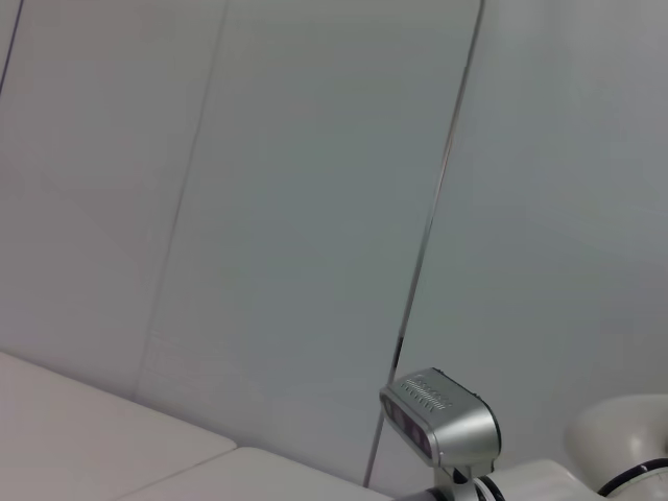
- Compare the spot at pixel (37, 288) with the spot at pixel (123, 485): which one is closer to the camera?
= spot at pixel (123, 485)
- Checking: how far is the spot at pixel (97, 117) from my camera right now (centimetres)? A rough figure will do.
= 102
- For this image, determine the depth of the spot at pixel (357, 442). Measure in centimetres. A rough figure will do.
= 84
